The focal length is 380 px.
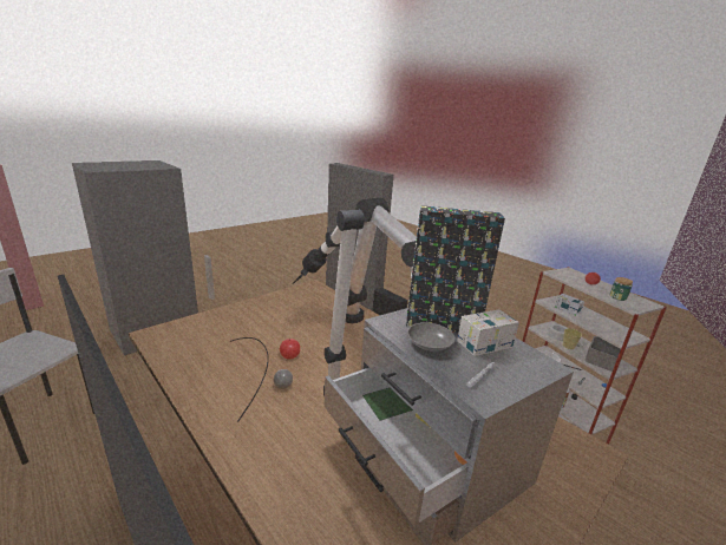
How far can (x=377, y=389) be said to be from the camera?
3.742 feet

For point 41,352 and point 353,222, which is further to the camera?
point 41,352

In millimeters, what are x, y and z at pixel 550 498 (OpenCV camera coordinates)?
(488, 588, 993)

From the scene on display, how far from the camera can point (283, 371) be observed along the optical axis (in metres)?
1.298

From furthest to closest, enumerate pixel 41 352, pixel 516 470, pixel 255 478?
pixel 41 352, pixel 255 478, pixel 516 470

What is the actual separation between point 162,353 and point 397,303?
151.9 cm

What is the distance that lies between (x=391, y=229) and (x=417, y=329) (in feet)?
1.703

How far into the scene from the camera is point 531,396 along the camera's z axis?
812mm

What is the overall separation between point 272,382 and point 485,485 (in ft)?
2.538

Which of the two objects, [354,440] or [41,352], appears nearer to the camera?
[354,440]

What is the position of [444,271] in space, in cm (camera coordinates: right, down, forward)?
(20.5, -0.1, 96.1)

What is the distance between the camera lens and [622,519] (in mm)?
1850

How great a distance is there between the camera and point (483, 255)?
0.931 metres

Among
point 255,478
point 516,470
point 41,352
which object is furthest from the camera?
point 41,352

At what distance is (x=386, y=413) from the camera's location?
3.444ft

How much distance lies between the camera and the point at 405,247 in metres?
1.332

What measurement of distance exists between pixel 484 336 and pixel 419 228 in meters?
0.302

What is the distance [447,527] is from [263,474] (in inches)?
18.76

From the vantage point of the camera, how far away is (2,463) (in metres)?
1.908

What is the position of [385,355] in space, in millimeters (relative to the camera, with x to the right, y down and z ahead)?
(57, 212, 970)

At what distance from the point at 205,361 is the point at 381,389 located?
2.314 ft

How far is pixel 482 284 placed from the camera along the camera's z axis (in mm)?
960
